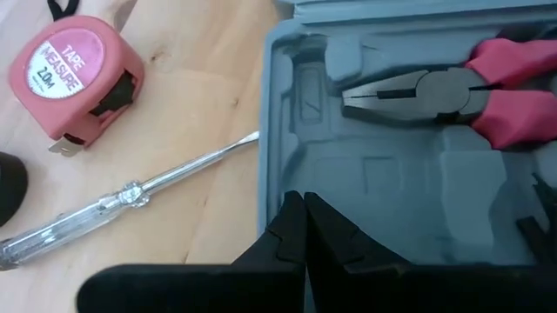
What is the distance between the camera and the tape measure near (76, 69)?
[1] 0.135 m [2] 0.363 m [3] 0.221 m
1

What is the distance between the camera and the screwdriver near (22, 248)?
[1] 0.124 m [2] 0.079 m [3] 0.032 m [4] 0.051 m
1

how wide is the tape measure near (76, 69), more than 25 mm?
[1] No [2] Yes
2

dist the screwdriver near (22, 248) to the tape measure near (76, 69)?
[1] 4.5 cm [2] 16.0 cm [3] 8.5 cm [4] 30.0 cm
3

